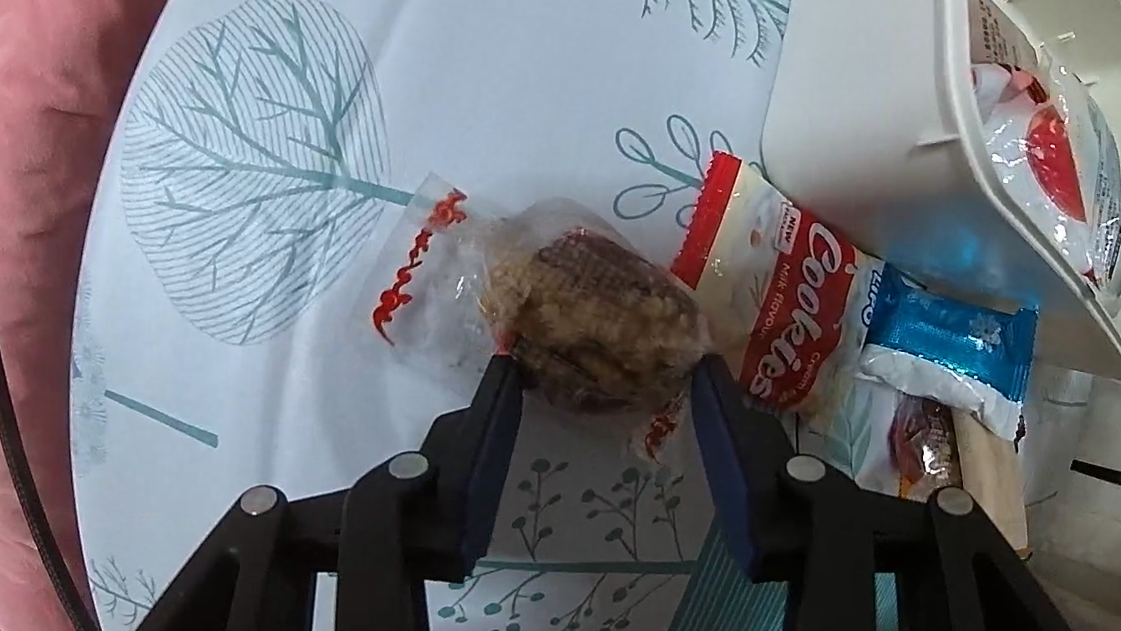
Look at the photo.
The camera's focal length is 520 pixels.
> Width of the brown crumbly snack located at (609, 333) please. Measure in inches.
1.5 inches
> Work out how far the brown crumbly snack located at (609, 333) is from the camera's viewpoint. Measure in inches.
4.4 inches
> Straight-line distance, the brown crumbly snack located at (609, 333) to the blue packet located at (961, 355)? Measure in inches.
5.2 inches
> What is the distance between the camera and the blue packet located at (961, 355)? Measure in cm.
14.6 centimetres
